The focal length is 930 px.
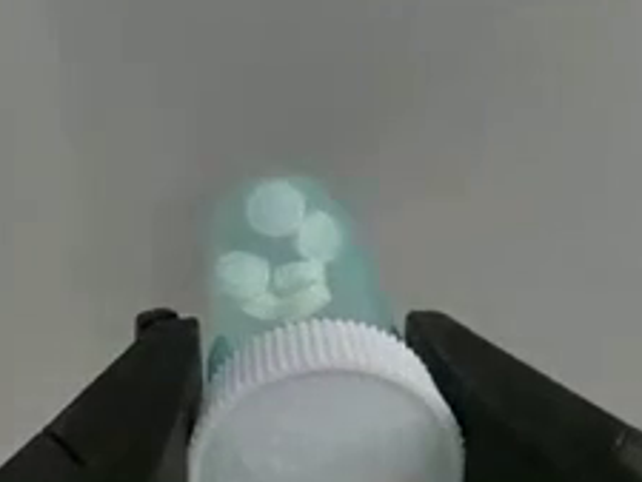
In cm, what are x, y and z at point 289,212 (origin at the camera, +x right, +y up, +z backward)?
(-0.5, 0.5, -14.8)

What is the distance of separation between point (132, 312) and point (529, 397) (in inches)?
3.34

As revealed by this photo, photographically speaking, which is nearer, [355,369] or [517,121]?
[355,369]

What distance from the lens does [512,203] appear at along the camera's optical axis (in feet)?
0.513

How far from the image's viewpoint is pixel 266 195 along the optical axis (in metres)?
0.149

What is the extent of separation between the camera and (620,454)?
0.073 metres

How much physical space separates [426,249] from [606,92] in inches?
1.52

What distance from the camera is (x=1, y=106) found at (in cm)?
14.2

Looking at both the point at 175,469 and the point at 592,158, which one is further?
the point at 592,158

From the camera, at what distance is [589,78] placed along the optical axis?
6.01 inches

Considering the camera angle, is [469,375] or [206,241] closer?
[469,375]

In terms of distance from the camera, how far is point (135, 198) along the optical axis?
14.8cm

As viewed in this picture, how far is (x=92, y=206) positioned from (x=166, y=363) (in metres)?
0.064

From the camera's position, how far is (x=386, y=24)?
146 mm

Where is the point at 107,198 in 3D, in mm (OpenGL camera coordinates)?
(-35, 7, -148)

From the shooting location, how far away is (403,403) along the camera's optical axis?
8.4cm

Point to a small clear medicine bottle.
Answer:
(303, 383)

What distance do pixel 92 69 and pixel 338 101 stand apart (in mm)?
39
